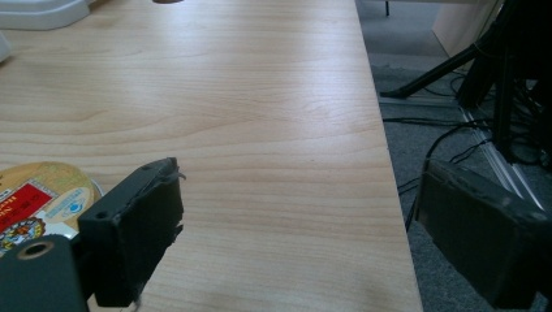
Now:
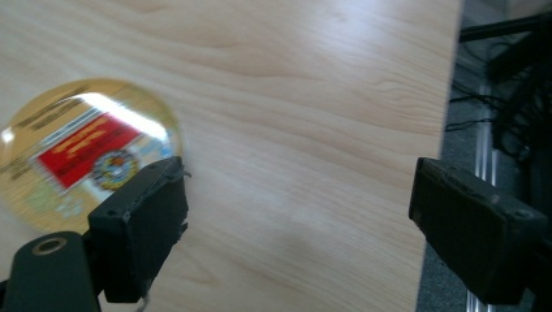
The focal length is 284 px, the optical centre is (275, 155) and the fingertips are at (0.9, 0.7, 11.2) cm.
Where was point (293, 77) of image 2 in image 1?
[220, 126]
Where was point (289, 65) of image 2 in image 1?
[215, 119]
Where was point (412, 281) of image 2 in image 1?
[405, 275]
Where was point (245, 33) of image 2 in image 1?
[172, 108]
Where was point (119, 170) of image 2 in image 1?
[20, 239]
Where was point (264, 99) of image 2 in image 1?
[194, 150]
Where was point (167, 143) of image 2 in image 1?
[77, 200]
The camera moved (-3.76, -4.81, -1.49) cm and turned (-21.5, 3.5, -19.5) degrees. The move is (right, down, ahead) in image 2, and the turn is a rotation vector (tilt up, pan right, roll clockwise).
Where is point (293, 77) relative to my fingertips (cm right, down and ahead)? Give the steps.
In image 1: (220, 126)
Lens distortion: small
Corrected for the turn = (220, 126) rotated by (21.5, -3.5, 19.5) degrees = (228, -15)
Shift in y = -15 - 77 = -92 px
Pixels from centre = -15 - 155 = -170 px
Depth = (focal length · move down - pixels from centre · move ahead) / shift = (284 · (-4.81) - (-170) · (-1.49)) / (-92) = (-1366.04 - 253.3) / (-92) = -1619.34 / (-92) = 17.6 cm
Right of the camera = (x - centre x) · depth / focal length = (293 - 275) · 17.6 / 284 = 1.1 cm
Down from the camera = (y - centre y) · depth / focal length = (77 - 155) · 17.6 / 284 = -4.8 cm
From the fingertips = (right, down, depth) - fingertips = (1.1, -4.8, 17.6) - (0.9, 0.7, 11.2) = (0.2, -5.5, 6.4) cm
Between the fingers? no
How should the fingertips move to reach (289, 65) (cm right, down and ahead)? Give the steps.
In image 1: (215, 119)
Lens distortion: small
Corrected for the turn = (215, 119) rotated by (21.5, -3.5, 19.5) degrees = (225, -26)
Shift in y = -26 - 65 = -91 px
Pixels from centre = -26 - 155 = -181 px
Depth = (focal length · move down - pixels from centre · move ahead) / shift = (284 · (-4.81) - (-181) · (-1.49)) / (-91) = (-1366.04 - 269.69) / (-91) = -1635.73 / (-91) = 18.0 cm
Right of the camera = (x - centre x) · depth / focal length = (289 - 275) · 18.0 / 284 = 0.9 cm
Down from the camera = (y - centre y) · depth / focal length = (65 - 155) · 18.0 / 284 = -5.7 cm
From the fingertips = (right, down, depth) - fingertips = (0.9, -5.7, 18.0) - (0.9, 0.7, 11.2) = (0.0, -6.4, 6.8) cm
Between the fingers? no
